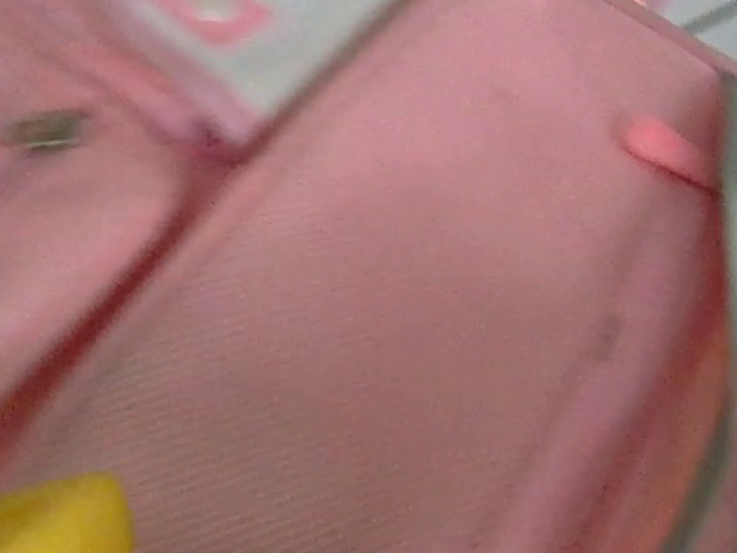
Estimate how far from the lens the point at [416, 369] is. Answer in centimeters. Number only.
17.2

Next: the point at [117, 546] or the point at [49, 397], which is closer to the camera?
point at [117, 546]

Estimate how far from the lens the point at [664, 382] is. Answer in centimeters. Number only.
17.6

Say how far the point at [49, 397] is from the point at [117, 546]. Answer in centimeters. Number only.
6.6

What is the depth value of the point at [79, 207]? Answer in centimeters. Number only.
17.4

For this image, determine the depth of the point at [397, 535]. Answer in centimeters. Number only.
15.7

Could you estimate how far the point at [704, 36] is from the camera? Answer in centimeters. Number only.
37.5

